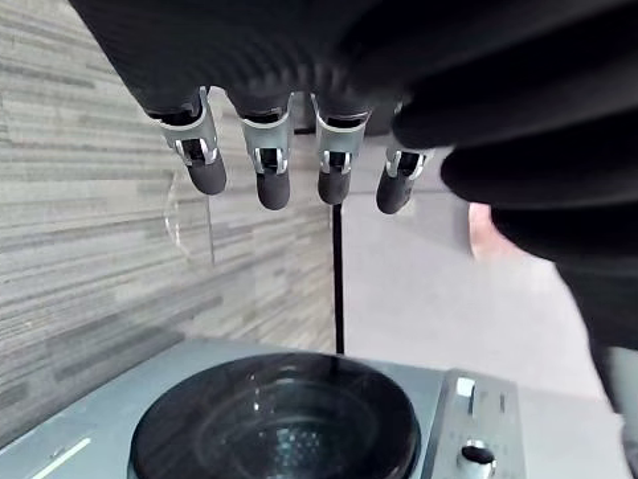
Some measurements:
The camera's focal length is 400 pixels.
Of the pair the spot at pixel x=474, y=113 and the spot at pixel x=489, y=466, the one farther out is the spot at pixel x=489, y=466.
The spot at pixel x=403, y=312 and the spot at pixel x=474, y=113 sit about 2.028 m from each other.
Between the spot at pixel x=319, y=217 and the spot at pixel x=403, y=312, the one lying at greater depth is the spot at pixel x=403, y=312.
